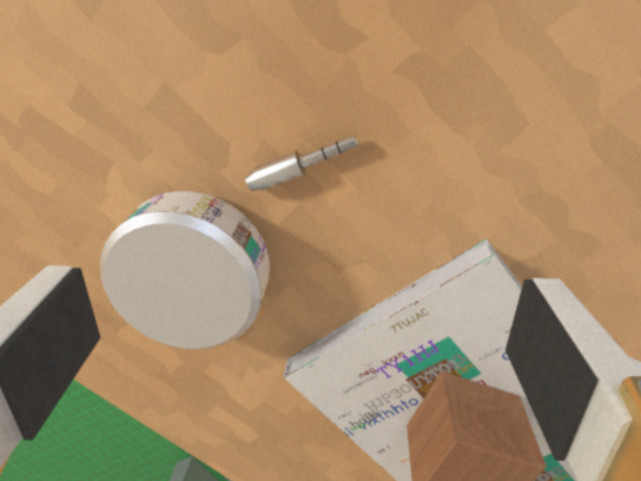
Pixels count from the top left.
Give the depth of the book near column 405, row 362 relative to the camera. Round it. Use a full sentence.
Seen from the camera, the book near column 405, row 362 lies at a depth of 27 cm.
what is distance of the cube near column 471, row 447 to the camera
Round it. Use a full sentence.
The cube near column 471, row 447 is at a depth of 23 cm.
In this picture, how far from the camera is the can near column 186, row 270? Round it. Use a full sentence.
Relative to the camera, the can near column 186, row 270 sits at a depth of 24 cm.
What distance separates point column 1, row 142 from the camera? Round it. Use a full sentence.
From where the picture was taken, point column 1, row 142 is about 25 cm away.
Could you figure out which of point column 224, row 14 and point column 475, row 370 is farther away? Use a full sentence.
In this photo, of point column 224, row 14 and point column 475, row 370, the more distant one is point column 475, row 370.
Next: point column 293, row 40 or point column 260, row 400, which is closer to the camera? Use a full sentence.
Out of point column 293, row 40 and point column 260, row 400, closest to the camera is point column 293, row 40.
